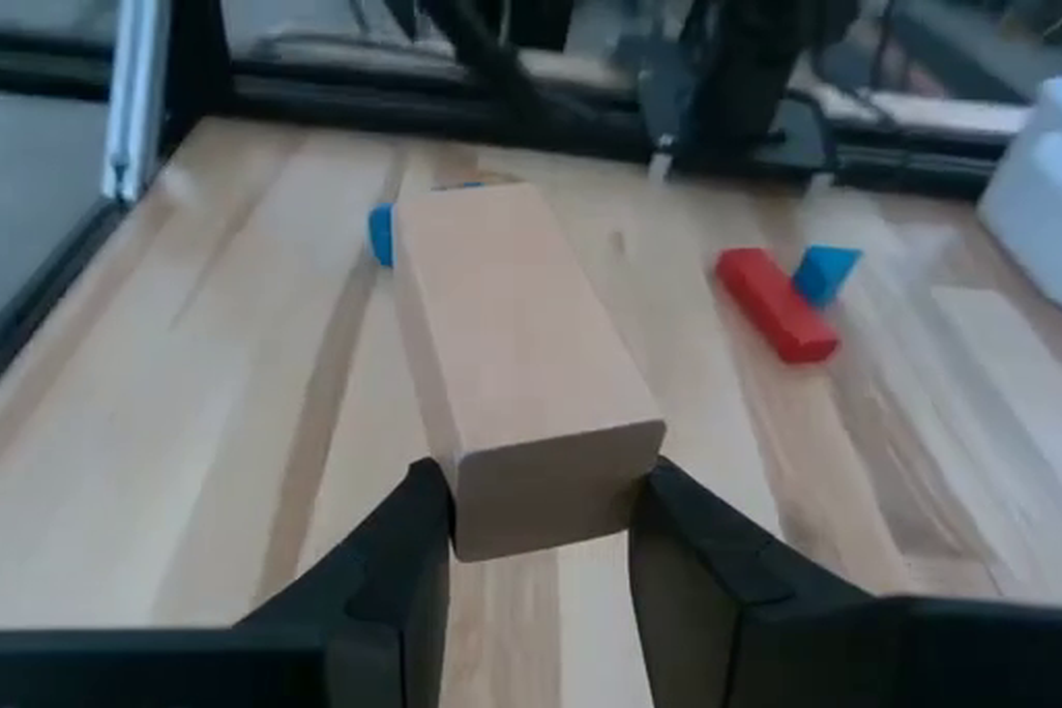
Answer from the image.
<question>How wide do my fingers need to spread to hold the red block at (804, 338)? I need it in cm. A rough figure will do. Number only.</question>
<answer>3</answer>
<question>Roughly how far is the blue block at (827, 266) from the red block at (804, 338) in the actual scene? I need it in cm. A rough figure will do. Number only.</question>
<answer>5</answer>
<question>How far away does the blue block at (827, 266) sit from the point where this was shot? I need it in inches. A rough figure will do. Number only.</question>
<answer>13</answer>
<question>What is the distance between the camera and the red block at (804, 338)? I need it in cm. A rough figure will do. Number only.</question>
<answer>32</answer>
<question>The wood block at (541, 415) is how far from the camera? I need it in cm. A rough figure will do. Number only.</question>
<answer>9</answer>
